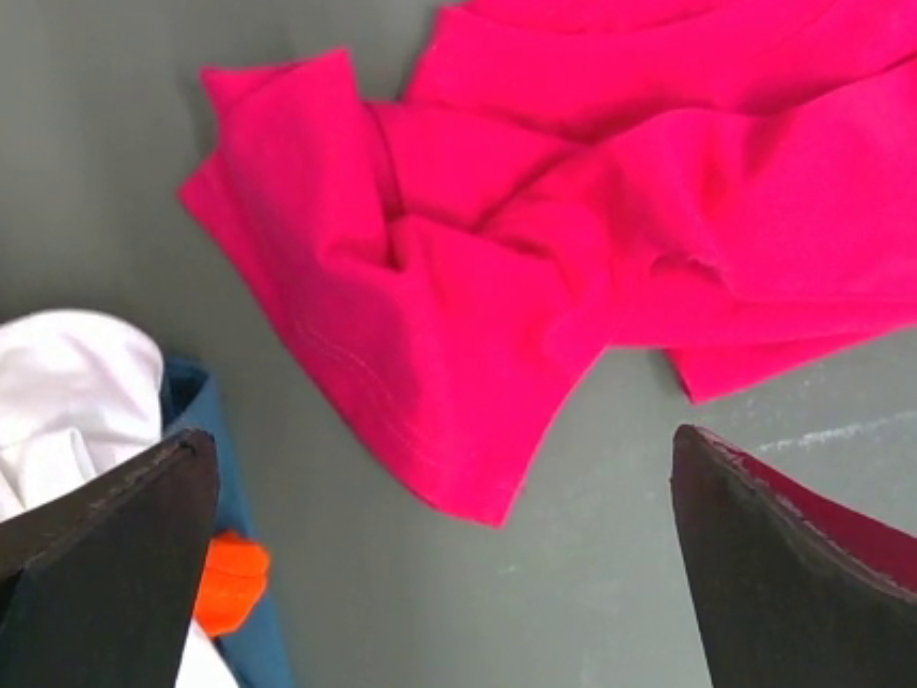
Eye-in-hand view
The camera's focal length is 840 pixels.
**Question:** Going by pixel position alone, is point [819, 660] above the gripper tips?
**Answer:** no

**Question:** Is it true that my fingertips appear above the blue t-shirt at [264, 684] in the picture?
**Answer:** yes

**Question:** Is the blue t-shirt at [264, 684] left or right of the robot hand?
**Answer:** left

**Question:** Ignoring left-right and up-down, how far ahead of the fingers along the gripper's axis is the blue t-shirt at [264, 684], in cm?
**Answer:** 1.5

